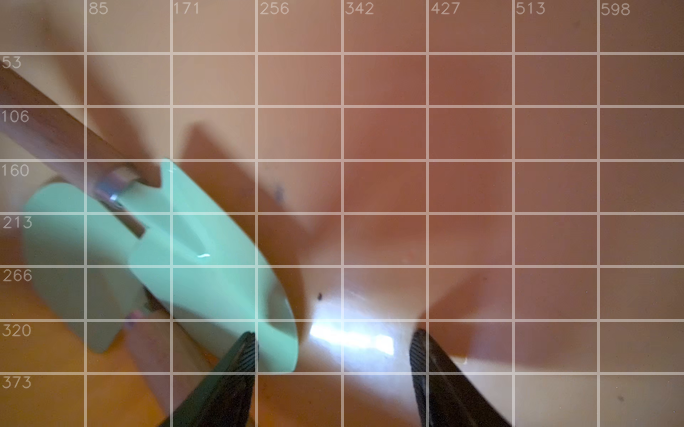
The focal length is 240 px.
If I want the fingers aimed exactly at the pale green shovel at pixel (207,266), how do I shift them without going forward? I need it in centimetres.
Left by 6.1 centimeters, then up by 1.4 centimeters.
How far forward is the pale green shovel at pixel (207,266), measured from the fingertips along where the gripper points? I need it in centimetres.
2.7 centimeters.
